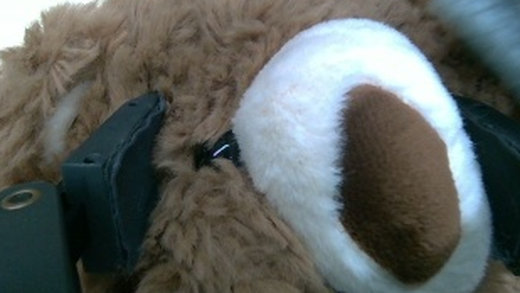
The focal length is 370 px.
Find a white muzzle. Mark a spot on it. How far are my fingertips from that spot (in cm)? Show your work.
Where the fingertips would meet: pixel (302, 120), depth: about 11.2 cm
White muzzle: pixel (308, 106), depth: about 7.7 cm
Forward = object depth - fingertip depth = 7.7 - 11.2 = -3.5 cm
Right of the fingertips: about -0.2 cm
Down from the fingertips: about -0.5 cm
Distance = sqrt(forward^2 + right^2 + down^2) = sqrt((-3.5)^2 + (-0.2)^2 + (-0.5)^2) = 3.5 cm
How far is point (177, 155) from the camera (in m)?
0.089
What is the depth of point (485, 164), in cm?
8.0
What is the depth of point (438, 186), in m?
0.070
